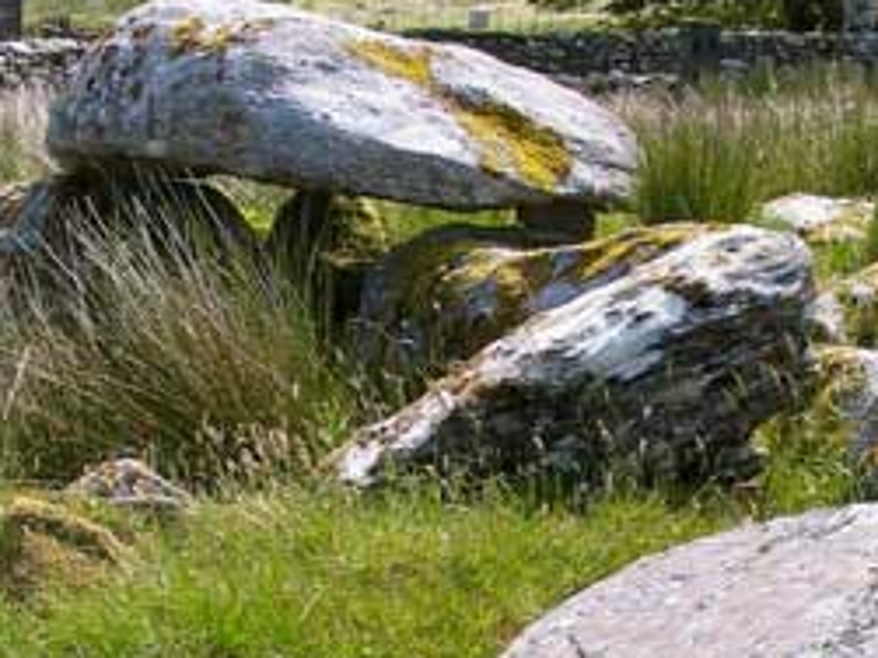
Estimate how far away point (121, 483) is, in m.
6.29
